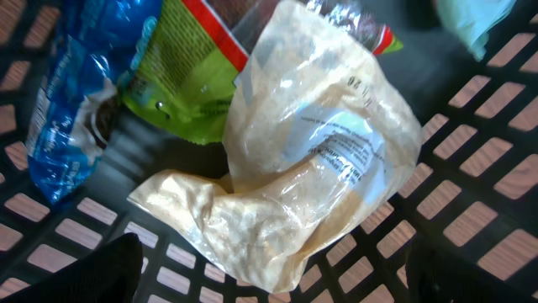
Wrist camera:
### To blur out the blue packet at x=58, y=118 for privacy, which half of the image should I blur, right or left?
left

### If the photo were cut along a vertical line running between the blue packet at x=58, y=118 and the green packet at x=181, y=84, which piece would hold the blue packet at x=58, y=118, the left or right one?
left

